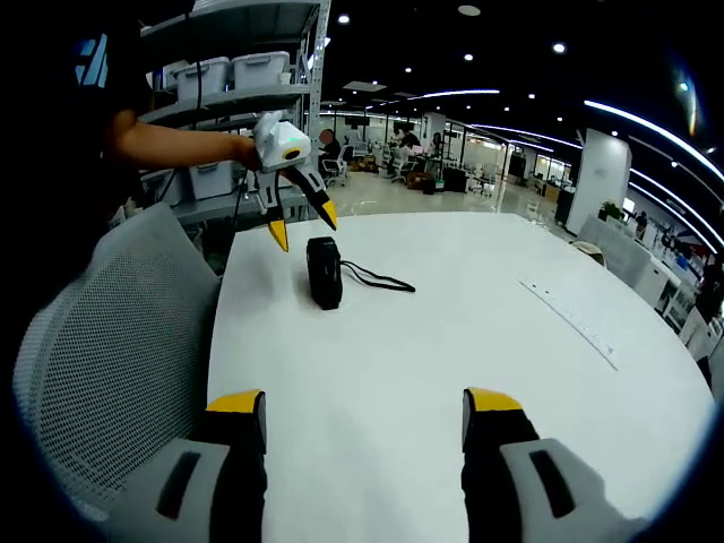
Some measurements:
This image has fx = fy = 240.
What is the direct line distance between the tape measure seen at column 322, row 273 and the spot at column 199, row 338?
~215 millimetres

How far off is the tape measure seen at column 322, row 273 from whoever took this picture?
~328 millimetres

Give me the depth of the spot at column 218, row 391.
~210 millimetres

What distance separates the spot at column 270, row 244 from the spot at column 218, row 391?
~375 millimetres

